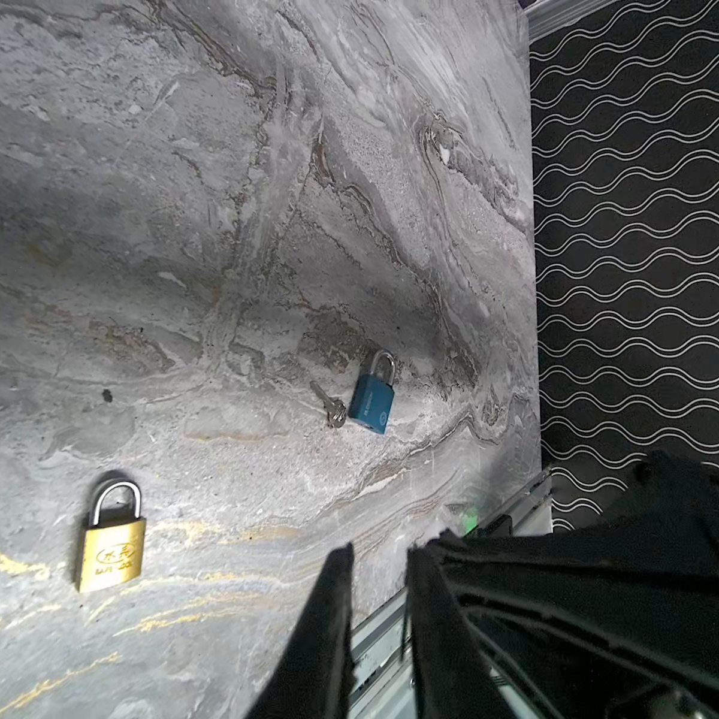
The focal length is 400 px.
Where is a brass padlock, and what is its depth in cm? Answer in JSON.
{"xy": [111, 555], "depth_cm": 17.8}
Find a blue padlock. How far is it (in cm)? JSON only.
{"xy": [371, 405], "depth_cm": 31.3}
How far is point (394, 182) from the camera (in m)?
0.37
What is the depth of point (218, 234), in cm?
23.2
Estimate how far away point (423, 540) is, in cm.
38.6
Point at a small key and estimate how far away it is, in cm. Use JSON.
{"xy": [335, 408], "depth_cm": 29.5}
